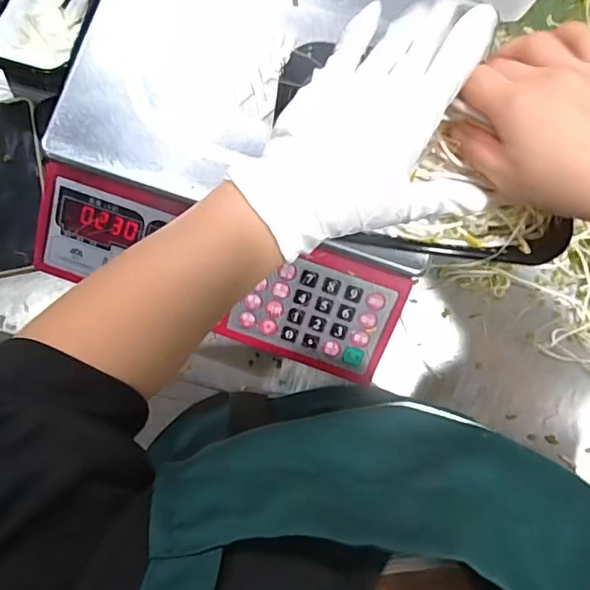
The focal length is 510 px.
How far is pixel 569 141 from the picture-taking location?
240 mm

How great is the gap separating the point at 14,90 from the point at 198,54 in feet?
0.710

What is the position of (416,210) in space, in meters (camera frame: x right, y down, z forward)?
(0.066, -0.047, 0.280)

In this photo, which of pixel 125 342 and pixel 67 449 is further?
pixel 125 342

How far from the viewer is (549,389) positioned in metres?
0.474

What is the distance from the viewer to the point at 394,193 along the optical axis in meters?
0.269

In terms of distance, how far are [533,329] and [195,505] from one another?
0.364 metres

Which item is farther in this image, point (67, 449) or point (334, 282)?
point (334, 282)

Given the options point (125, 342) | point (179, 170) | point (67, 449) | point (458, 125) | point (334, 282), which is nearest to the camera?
point (67, 449)

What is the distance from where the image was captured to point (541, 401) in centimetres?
47.2

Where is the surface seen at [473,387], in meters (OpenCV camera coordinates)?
(0.157, 0.080, 0.471)

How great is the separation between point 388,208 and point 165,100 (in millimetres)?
197

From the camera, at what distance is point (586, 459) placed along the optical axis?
470 millimetres

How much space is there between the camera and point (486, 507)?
226mm

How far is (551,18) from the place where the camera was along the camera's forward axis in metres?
0.494

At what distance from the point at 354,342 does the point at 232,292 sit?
0.177 metres

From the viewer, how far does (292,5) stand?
373mm

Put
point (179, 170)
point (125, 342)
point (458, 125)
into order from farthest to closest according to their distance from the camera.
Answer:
point (179, 170) > point (458, 125) > point (125, 342)

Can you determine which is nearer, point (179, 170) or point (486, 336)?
point (179, 170)

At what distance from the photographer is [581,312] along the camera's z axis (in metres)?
0.482

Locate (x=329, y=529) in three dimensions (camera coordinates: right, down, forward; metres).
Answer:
(0.013, 0.089, 0.206)

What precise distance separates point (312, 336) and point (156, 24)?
27.1cm
